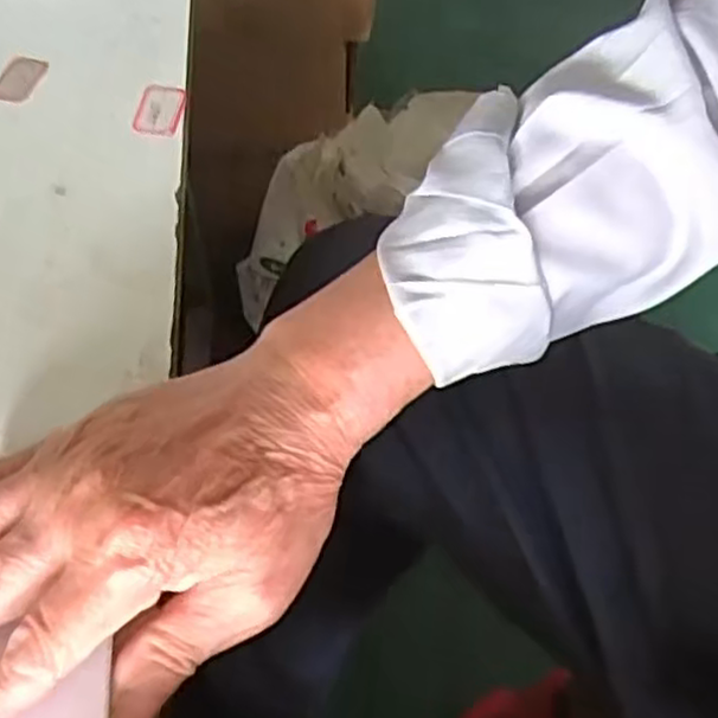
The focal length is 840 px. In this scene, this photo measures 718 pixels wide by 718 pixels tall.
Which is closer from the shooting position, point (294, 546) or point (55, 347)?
point (294, 546)

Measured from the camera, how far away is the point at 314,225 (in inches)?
30.60

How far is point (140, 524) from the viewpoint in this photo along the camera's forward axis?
26.0 centimetres

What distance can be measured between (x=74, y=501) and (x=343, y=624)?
388mm

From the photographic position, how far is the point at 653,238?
0.323m

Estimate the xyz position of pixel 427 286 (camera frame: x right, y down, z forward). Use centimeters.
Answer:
(2.4, -2.7, 30.2)

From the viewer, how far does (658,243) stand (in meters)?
0.325

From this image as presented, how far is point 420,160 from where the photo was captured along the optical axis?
29.26 inches

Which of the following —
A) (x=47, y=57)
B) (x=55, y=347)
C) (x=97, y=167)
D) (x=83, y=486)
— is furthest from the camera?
(x=47, y=57)

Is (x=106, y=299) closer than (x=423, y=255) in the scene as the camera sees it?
No

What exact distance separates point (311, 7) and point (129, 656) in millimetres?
709

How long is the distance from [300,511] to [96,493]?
0.068m

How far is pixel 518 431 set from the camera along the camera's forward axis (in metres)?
0.416

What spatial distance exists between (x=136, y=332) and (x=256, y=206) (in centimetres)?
73.0

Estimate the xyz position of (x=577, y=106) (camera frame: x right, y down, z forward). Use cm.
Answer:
(8.0, -9.3, 30.6)

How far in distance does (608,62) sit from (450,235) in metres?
0.094

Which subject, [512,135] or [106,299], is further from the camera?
[106,299]

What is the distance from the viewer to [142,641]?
28.2cm

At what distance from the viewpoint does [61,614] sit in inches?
10.08

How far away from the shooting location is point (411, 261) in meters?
0.310

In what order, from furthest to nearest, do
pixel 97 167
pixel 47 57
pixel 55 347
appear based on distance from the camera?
pixel 47 57
pixel 97 167
pixel 55 347

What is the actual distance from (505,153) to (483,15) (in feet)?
5.253

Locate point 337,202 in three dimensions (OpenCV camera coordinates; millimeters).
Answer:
(-20, -139, 729)
